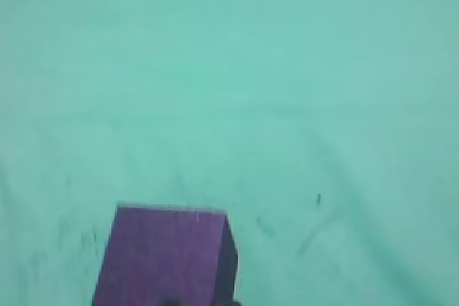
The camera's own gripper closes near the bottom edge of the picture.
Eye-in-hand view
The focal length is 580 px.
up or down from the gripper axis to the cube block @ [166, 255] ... down
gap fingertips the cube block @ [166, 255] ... 15.8 cm
